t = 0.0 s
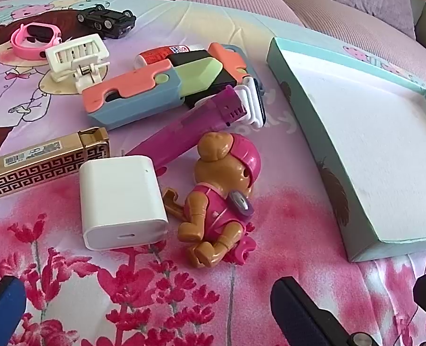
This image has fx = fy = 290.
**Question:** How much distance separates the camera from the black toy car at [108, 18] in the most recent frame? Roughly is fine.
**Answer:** In camera coordinates, the black toy car at [108, 18] in the most recent frame has a depth of 264 mm.

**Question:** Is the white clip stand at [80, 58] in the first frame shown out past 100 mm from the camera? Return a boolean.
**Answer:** True

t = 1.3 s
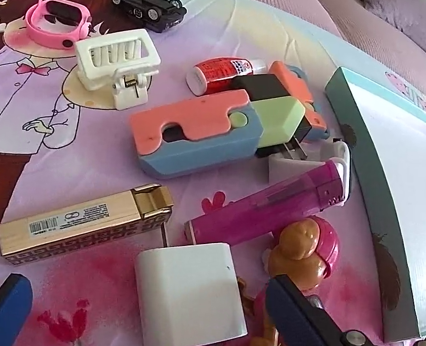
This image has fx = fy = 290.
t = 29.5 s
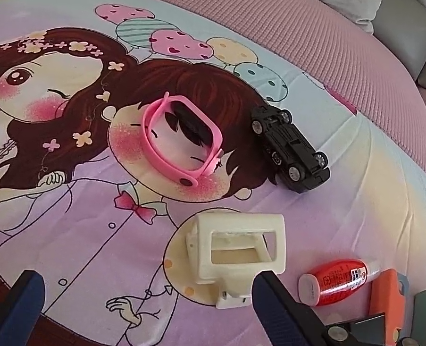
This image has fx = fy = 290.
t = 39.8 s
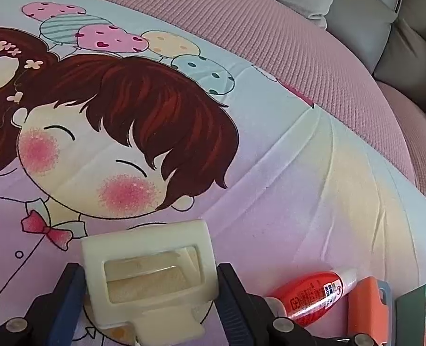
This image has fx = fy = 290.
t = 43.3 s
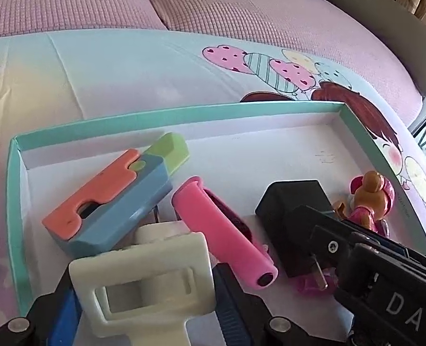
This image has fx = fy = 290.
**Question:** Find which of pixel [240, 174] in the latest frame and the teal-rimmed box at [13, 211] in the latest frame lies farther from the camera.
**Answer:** From the camera's viewpoint, the farther of pixel [240, 174] in the latest frame and the teal-rimmed box at [13, 211] in the latest frame is pixel [240, 174] in the latest frame.

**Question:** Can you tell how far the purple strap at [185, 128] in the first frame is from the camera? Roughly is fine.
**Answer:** Measured from the camera, the purple strap at [185, 128] in the first frame is 163 mm away.

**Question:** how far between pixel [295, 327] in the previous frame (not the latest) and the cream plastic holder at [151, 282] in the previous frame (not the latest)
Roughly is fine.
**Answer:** A string stretched from pixel [295, 327] in the previous frame (not the latest) to the cream plastic holder at [151, 282] in the previous frame (not the latest) would measure 56 mm.

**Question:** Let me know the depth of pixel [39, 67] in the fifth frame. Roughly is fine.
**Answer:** Looking through the camera, pixel [39, 67] in the fifth frame is about 207 mm away.

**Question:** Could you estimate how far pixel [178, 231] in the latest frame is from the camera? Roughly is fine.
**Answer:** The distance from the camera to pixel [178, 231] in the latest frame is 133 mm.

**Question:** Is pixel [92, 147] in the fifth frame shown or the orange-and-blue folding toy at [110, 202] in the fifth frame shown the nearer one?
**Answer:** Depth-wise, of pixel [92, 147] in the fifth frame shown and the orange-and-blue folding toy at [110, 202] in the fifth frame shown, the nearer is the orange-and-blue folding toy at [110, 202] in the fifth frame shown.

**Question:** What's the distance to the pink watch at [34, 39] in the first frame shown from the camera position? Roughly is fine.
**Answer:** The camera sees the pink watch at [34, 39] in the first frame shown at a depth of 254 mm.

